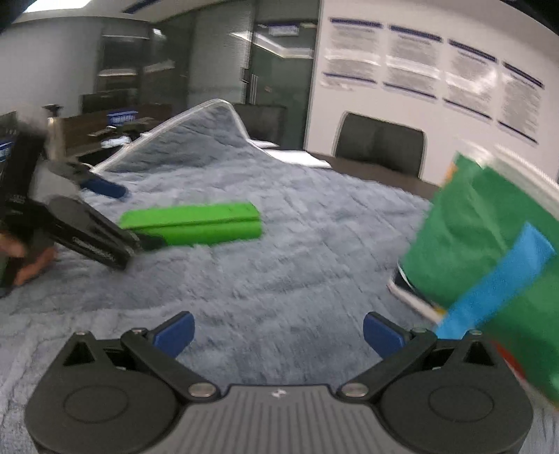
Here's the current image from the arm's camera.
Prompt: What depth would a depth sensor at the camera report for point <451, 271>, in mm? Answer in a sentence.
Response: Along the camera's viewing axis, point <451, 271> is 150 mm out.

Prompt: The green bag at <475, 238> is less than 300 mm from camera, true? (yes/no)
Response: yes

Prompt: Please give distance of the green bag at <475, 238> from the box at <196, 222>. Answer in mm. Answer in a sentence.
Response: The estimated distance from the box at <196, 222> to the green bag at <475, 238> is 247 mm.

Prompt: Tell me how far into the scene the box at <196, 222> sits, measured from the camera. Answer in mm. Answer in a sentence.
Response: Measured from the camera, the box at <196, 222> is 256 mm away.

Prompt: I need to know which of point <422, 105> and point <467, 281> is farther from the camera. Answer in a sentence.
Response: Of point <422, 105> and point <467, 281>, the more distant from the viewpoint is point <422, 105>.

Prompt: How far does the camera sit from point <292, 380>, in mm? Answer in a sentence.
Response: In camera coordinates, point <292, 380> has a depth of 138 mm.

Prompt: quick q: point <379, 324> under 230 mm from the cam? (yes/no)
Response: yes

